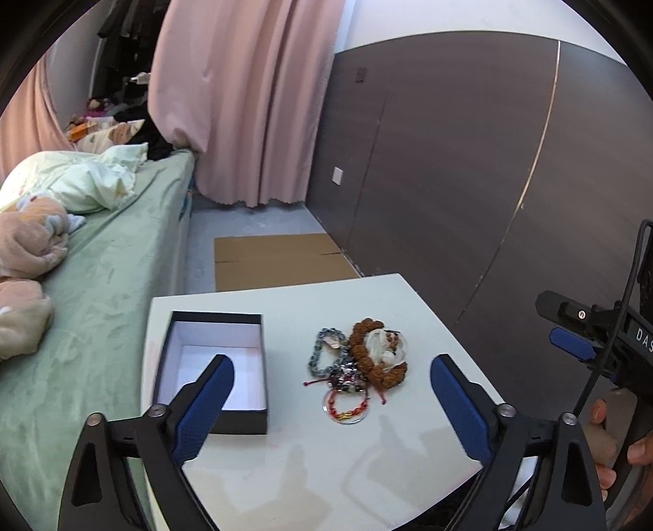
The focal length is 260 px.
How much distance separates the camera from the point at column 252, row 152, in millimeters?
1381 millimeters.
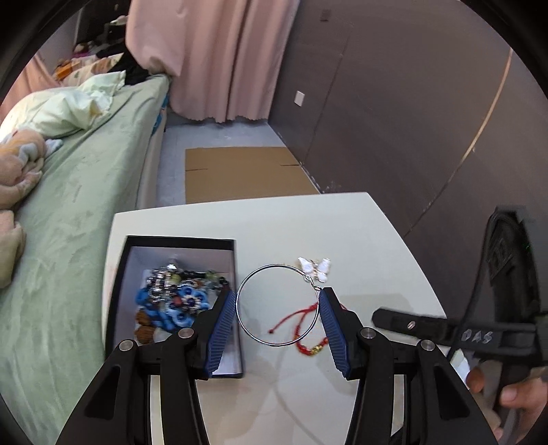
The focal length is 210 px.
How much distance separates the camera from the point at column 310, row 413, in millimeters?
145 millimeters.
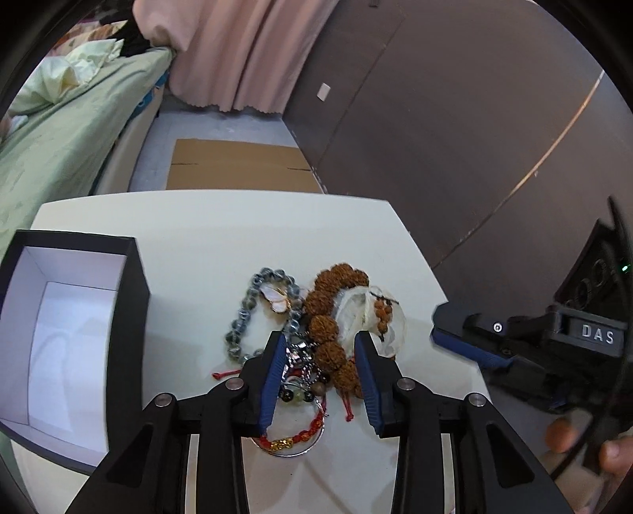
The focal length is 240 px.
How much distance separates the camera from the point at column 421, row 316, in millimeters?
224 millimeters.
